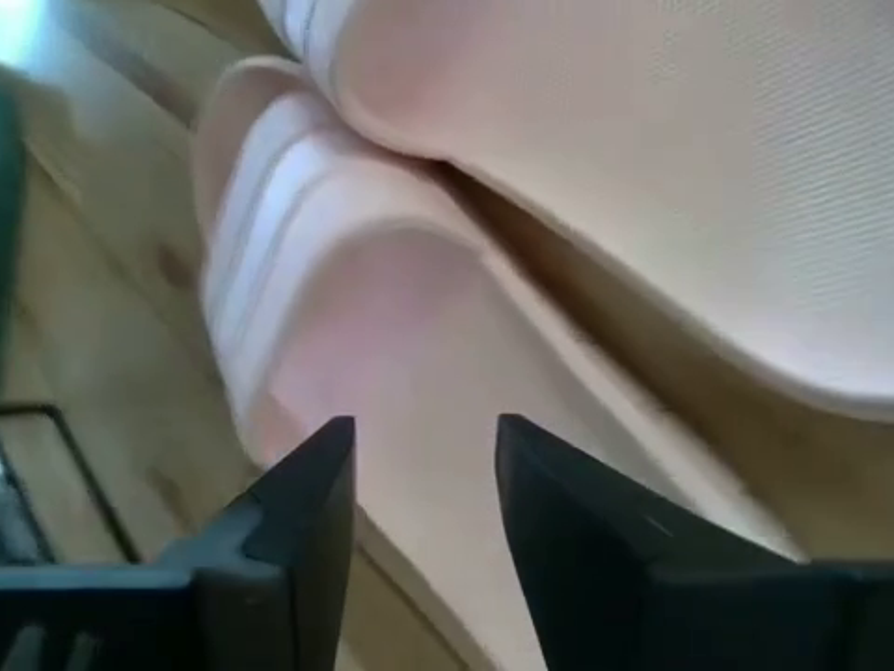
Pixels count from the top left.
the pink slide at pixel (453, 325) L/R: Right.
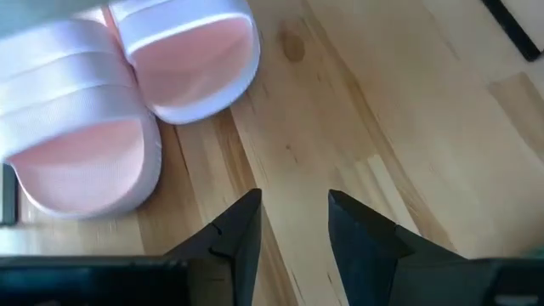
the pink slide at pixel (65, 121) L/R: Left.
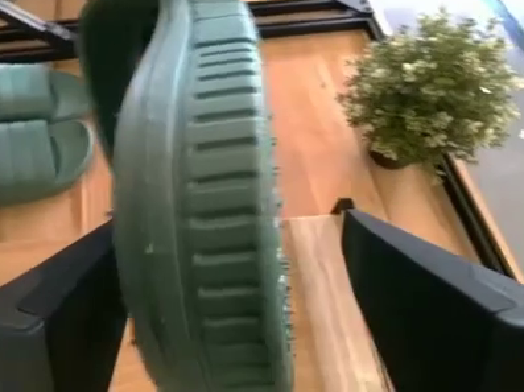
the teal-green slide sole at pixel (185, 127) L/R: Left.
